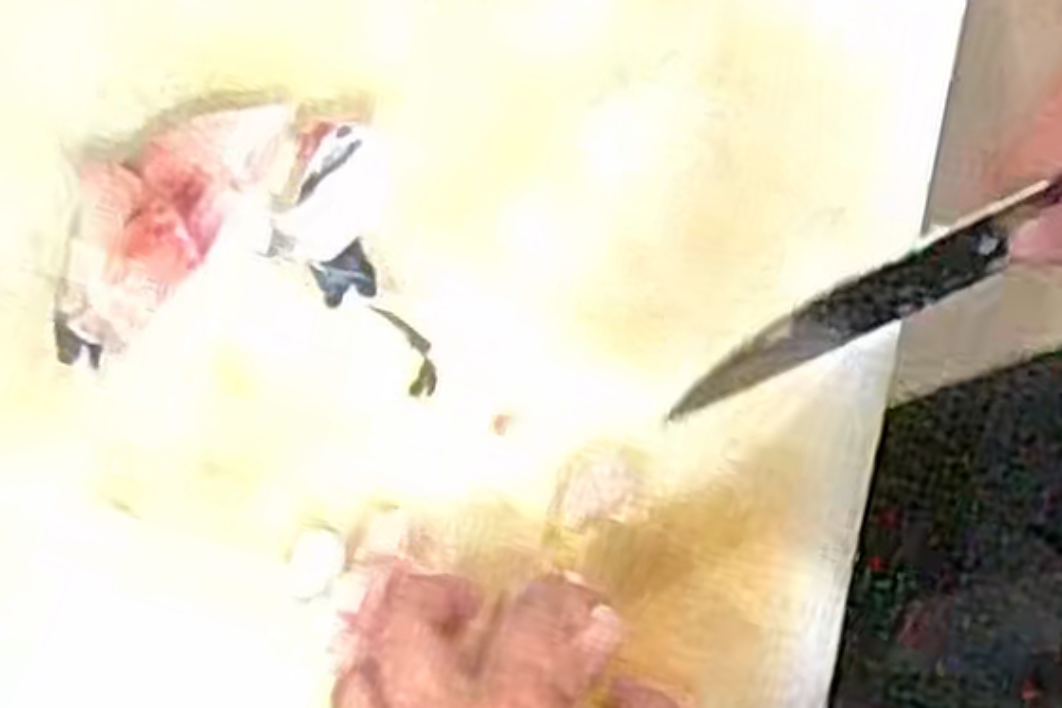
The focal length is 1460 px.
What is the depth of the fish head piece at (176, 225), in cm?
53.7
